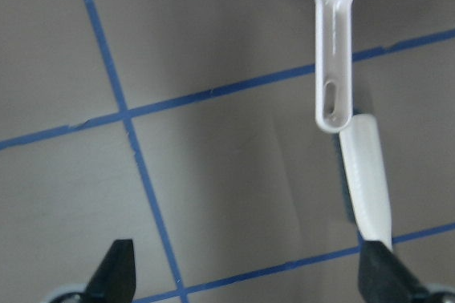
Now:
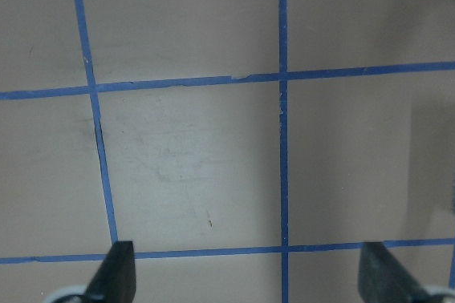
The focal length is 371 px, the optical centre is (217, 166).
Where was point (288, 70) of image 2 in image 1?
[128, 107]
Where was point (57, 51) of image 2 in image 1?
out of view
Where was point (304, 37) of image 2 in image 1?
[134, 68]
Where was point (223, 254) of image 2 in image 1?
out of view
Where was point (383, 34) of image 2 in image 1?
[219, 50]
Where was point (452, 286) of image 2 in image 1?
hidden
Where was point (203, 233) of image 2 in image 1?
hidden
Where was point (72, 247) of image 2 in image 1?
out of view
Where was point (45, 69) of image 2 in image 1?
out of view
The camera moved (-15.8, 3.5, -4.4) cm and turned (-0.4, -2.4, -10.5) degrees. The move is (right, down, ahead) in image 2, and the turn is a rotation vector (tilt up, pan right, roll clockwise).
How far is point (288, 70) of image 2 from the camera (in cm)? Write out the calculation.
Match in image 1: (128, 107)
Lens distortion: small
Without the rotation = (128, 107) rotated by (0.4, 2.4, 10.5) degrees = (156, 91)
Parallax in x = 156 - 288 = -132 px
Pixels from centre = 156 - 217 = -61 px
Depth = (focal length × move right - pixels from centre × move ahead) / parallax = (371 × (-15.8) - (-61) × (-4.4)) / (-132) = (-5861.8 - 268.4) / (-132) = -6130.2 / (-132) = 46.4 cm
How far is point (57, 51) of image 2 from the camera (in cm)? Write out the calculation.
Match in image 1: out of view, so can't triangulate
Depth by eye ≈ 45.9 cm
